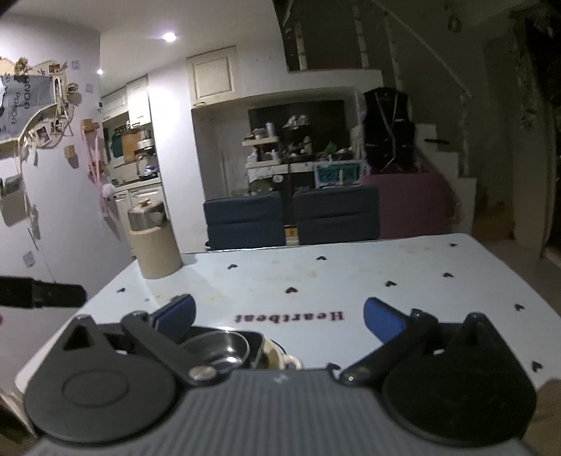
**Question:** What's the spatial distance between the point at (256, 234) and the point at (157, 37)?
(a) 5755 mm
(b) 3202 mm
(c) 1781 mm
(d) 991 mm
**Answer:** c

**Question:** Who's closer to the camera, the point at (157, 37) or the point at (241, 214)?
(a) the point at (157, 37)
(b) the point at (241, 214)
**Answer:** b

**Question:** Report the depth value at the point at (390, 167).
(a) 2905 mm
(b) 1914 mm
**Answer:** b

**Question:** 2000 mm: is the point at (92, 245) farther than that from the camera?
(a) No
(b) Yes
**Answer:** a

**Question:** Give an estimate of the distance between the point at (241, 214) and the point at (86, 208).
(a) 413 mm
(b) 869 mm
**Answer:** b

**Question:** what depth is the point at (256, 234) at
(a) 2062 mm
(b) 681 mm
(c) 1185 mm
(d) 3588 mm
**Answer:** c

